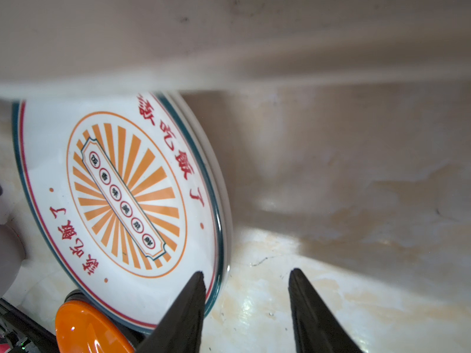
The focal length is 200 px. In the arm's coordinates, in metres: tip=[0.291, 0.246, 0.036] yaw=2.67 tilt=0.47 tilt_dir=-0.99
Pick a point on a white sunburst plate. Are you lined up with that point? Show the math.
White sunburst plate: pixel (120, 172)
Going straight down, the gripper lands at: (262, 251)
Offset right in the image ~ -0.094 m
Offset up in the image ~ 0.039 m
Image right, in the arm's axes = (cos(yaw), sin(yaw)) = (cos(2.67), sin(2.67)) = (-0.891, 0.454)
Image up, in the arm's axes = (-sin(yaw), cos(yaw)) = (-0.454, -0.891)
Move = offset right * image right + offset up * image up = -0.094 * (-0.891, 0.454) + 0.039 * (-0.454, -0.891) = (0.066, -0.077) m
Target = tip + move = (0.291, 0.246) + (0.066, -0.077) = (0.357, 0.169) m
Length of the move = sqrt(0.066**2 + (-0.077)**2) = 0.101 m
Lined up (within 0.02 m)? 0.101 >= 0.02, so no
